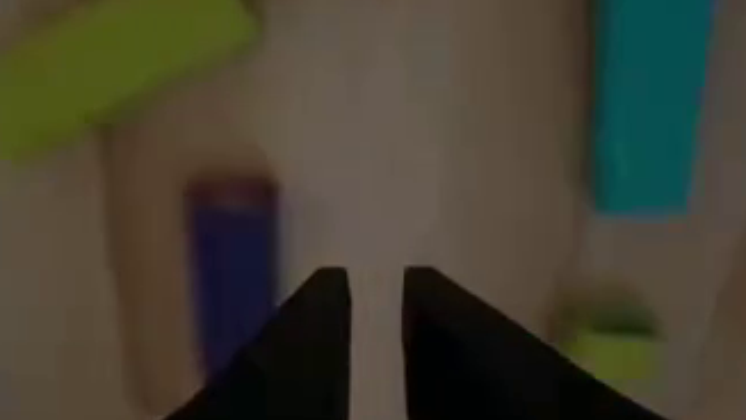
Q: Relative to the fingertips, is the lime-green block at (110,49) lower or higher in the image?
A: Higher.
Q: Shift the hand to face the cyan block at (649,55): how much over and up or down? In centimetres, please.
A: Right 7.0 centimetres and up 2.2 centimetres.
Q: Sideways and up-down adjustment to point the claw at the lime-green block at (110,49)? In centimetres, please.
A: Left 5.8 centimetres and up 2.3 centimetres.
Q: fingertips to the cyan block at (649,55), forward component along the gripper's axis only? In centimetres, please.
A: Approx. 7.7 centimetres.
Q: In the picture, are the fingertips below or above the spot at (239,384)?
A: Above.
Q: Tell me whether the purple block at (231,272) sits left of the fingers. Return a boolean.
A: True
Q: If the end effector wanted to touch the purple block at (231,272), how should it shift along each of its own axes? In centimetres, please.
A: Left 3.2 centimetres, down 4.3 centimetres and forward 9.3 centimetres.
